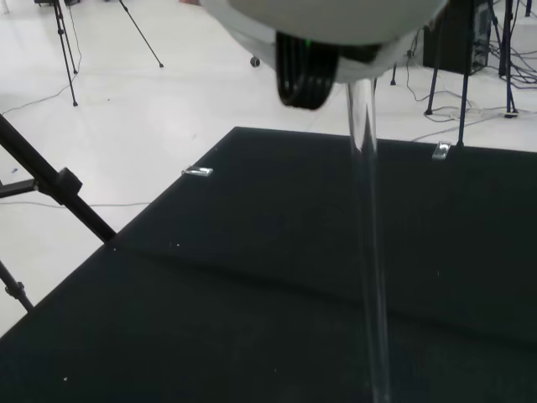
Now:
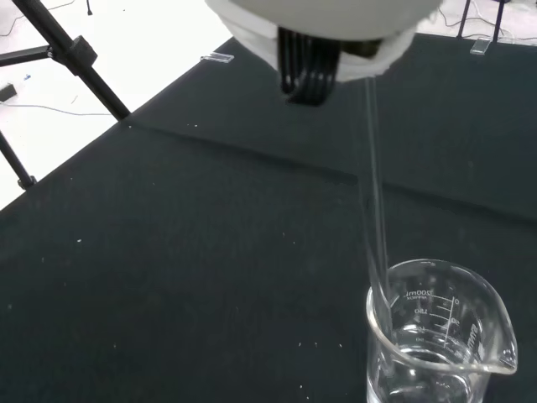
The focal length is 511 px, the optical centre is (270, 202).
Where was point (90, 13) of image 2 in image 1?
[75, 105]
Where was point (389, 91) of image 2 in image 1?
[360, 201]
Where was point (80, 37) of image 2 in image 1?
[66, 169]
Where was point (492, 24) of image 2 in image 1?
[459, 97]
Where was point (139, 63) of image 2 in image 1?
[124, 151]
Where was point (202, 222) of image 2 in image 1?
[186, 353]
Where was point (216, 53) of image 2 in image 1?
[196, 167]
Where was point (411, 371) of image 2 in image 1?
out of view
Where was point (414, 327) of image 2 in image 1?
out of view
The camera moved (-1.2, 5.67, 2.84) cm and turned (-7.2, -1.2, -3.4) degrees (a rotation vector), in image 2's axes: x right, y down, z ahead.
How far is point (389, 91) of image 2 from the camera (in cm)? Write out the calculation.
Match in image 1: (360, 201)
Lens distortion: small
Without the rotation = (360, 201) rotated by (7.2, 1.2, 3.4) degrees = (374, 142)
Parallax in y = 142 - 91 = 51 px
Pixels from centre = 142 - 202 = -60 px
Depth = (focal length * move down - pixels from centre * move ahead) / parallax = (511 * 5.67 - (-60) * 2.84) / 51 = (2897.37 - (-170.4)) / 51 = 3067.77 / 51 = 60.2 cm
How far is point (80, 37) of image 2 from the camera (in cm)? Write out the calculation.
Match in image 1: (66, 169)
Lens distortion: small
Without the rotation = (66, 169) rotated by (7.2, 1.2, 3.4) degrees = (79, 92)
Parallax in y = 92 - 37 = 55 px
Pixels from centre = 92 - 202 = -110 px
Depth = (focal length * move down - pixels from centre * move ahead) / parallax = (511 * 5.67 - (-110) * 2.84) / 55 = (2897.37 - (-312.4)) / 55 = 3209.77 / 55 = 58.4 cm
